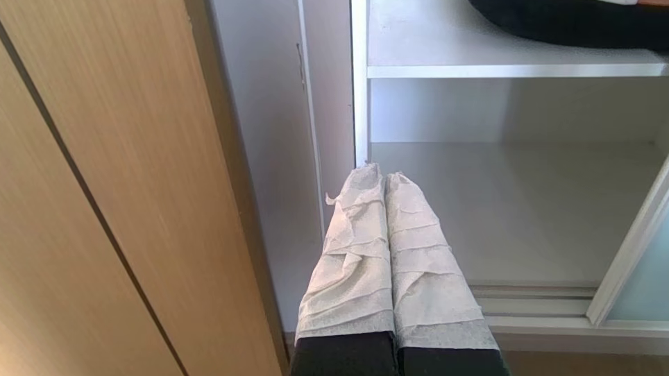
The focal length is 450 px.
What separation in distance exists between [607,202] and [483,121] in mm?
365

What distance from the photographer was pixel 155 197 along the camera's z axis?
0.483 metres

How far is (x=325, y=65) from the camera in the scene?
1.692ft

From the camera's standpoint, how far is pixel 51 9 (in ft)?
1.175

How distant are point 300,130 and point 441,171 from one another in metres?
0.694

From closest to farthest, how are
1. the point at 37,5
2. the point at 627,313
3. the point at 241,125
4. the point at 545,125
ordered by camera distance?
1. the point at 37,5
2. the point at 241,125
3. the point at 627,313
4. the point at 545,125

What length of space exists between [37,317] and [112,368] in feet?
0.513

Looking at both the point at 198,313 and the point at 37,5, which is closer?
the point at 37,5

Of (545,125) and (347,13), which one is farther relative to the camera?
(545,125)

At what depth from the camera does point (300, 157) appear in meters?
0.586

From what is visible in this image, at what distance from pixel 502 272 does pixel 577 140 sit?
1.793 feet

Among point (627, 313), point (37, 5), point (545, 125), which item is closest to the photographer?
point (37, 5)

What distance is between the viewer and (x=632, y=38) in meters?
0.596

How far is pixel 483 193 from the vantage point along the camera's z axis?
1.110 m

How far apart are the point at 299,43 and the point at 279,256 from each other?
1.120ft

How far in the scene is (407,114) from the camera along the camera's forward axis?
4.040 ft

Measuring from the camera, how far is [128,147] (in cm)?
44.0

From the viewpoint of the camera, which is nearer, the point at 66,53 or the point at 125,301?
the point at 66,53

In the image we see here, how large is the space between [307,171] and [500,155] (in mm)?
786

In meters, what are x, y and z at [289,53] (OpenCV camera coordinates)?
(-0.049, -0.146, 0.497)

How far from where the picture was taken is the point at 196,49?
37.3 centimetres

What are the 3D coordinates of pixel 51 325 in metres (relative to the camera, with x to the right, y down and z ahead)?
(-0.419, 0.203, 0.661)

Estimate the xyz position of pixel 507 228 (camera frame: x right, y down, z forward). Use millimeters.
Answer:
(392, 93, 1018)
